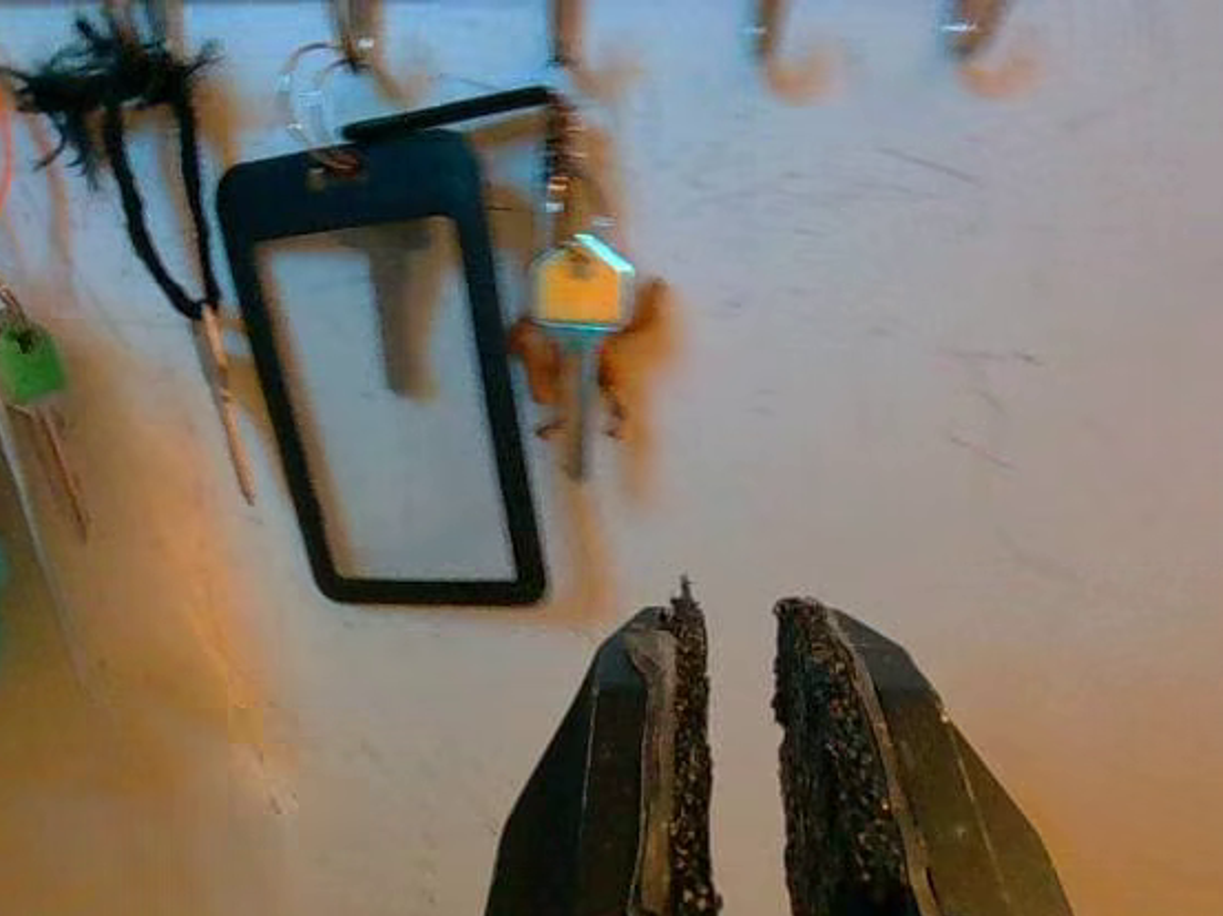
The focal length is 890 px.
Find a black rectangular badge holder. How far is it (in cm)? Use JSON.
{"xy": [423, 175], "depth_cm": 18.5}
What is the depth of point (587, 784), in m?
0.076
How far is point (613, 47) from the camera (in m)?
0.174
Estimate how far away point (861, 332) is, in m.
0.187
